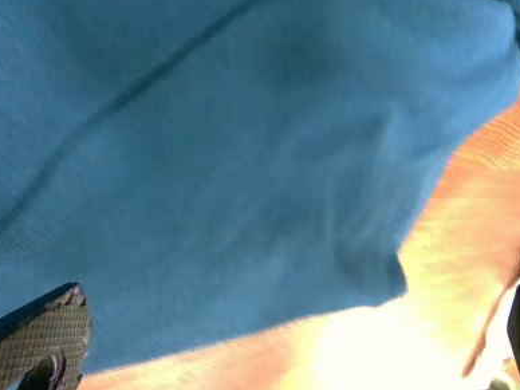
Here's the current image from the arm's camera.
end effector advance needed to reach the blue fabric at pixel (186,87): 5 cm
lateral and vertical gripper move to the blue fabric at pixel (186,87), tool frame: left: 3 cm and up: 3 cm
